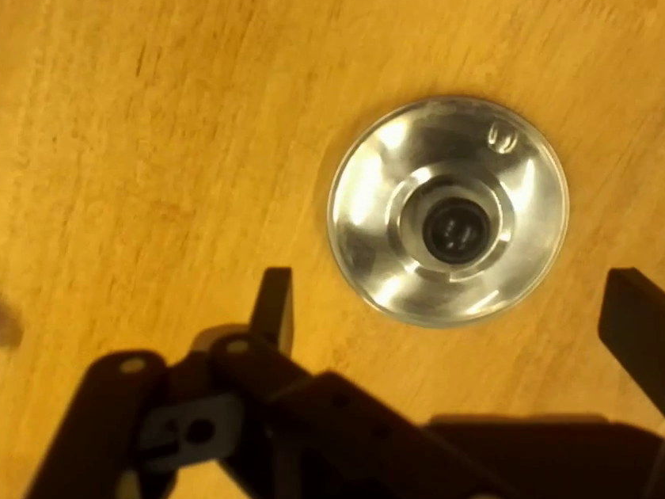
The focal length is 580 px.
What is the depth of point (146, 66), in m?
0.222
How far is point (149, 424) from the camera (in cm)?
9.4
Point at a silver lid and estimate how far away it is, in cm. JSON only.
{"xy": [446, 211], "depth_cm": 20.9}
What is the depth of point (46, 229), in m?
0.241
